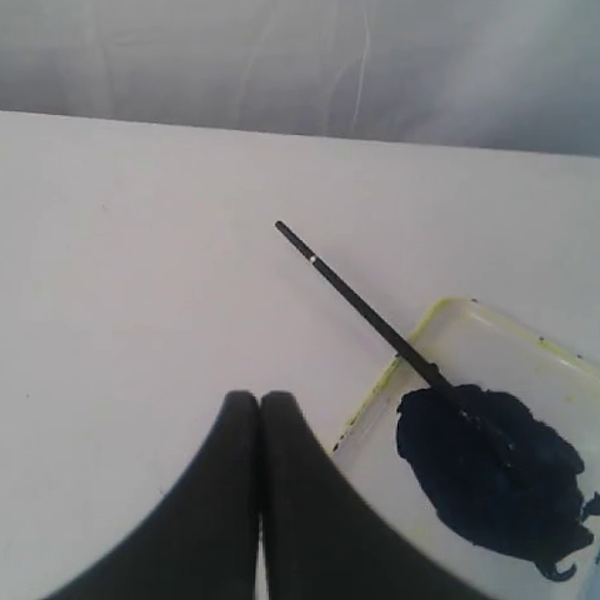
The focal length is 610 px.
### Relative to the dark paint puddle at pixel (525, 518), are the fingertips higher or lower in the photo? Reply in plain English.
The fingertips are higher in the photo.

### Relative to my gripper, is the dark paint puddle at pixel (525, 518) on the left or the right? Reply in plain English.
Relative to the gripper, the dark paint puddle at pixel (525, 518) is on the right.

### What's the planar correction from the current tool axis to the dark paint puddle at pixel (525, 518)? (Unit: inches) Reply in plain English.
The alignment correction needed for the dark paint puddle at pixel (525, 518) in the gripper's frame is 7.9 in right and 10.2 in down.

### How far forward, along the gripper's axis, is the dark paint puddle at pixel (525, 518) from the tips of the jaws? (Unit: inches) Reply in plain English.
Counting only the direction the gripper points, the dark paint puddle at pixel (525, 518) is ahead of the jaw tips by 10.5 in.

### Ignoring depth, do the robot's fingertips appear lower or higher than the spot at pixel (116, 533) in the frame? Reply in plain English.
The robot's fingertips are higher in the frame.

